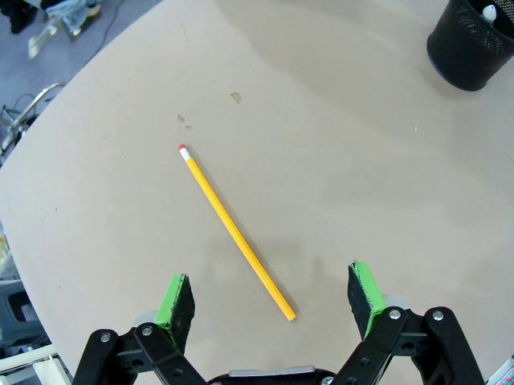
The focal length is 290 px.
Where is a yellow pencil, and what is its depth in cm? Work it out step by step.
Pixel: (226, 218)
Endpoints: (179, 146), (291, 318)
Size in pixels = √((291 - 179)² + (318 - 146)²) = 205 px
Actual size ≈ 18.4 cm
Distance = focal length × actual size / size in pixels = 290 × 18.4 / 205 = 26.0 cm
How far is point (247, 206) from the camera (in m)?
0.25
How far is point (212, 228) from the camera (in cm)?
25.5
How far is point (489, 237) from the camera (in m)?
0.21
